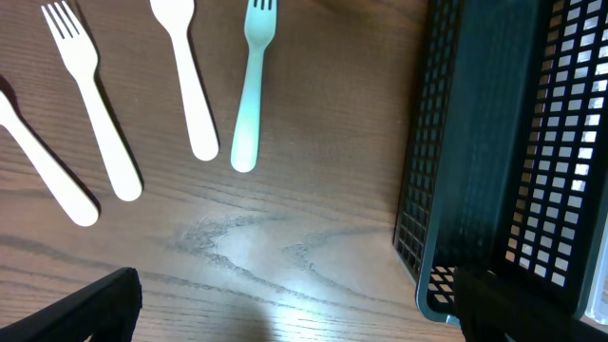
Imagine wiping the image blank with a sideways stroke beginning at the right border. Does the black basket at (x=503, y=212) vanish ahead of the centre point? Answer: Yes
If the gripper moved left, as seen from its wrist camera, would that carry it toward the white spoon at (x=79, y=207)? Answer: Yes
